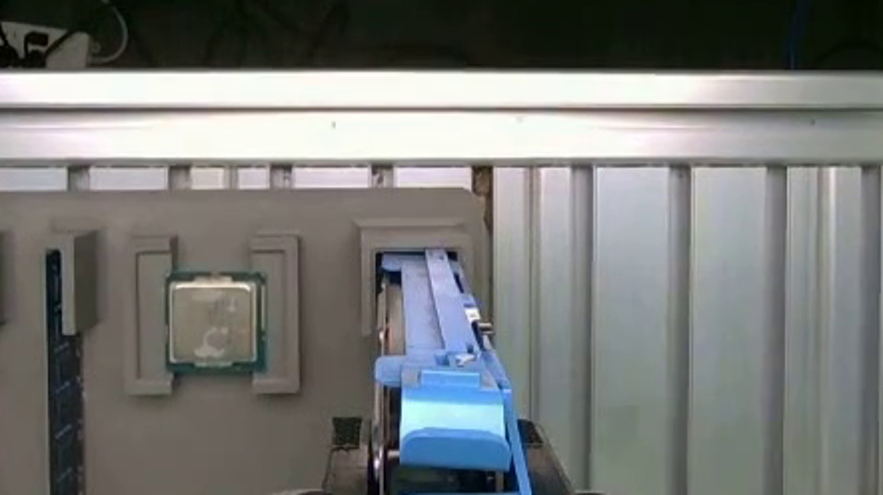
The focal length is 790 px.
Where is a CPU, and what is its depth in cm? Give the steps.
Location: (214, 320)
Edge pixels: (166, 321), (264, 321)
Size in pixels = 264 − 166 = 98 px
Real size ≈ 3.6 cm
Distance from the camera = focal length × real size ÷ size in pixels = 790 × 3.6 ÷ 98 = 29.0 cm
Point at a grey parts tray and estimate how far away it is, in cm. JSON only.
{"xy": [222, 474], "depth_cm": 30.7}
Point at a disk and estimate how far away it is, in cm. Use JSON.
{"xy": [434, 302], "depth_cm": 20.3}
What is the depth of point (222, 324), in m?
0.293
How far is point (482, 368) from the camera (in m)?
0.152
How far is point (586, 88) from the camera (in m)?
0.316
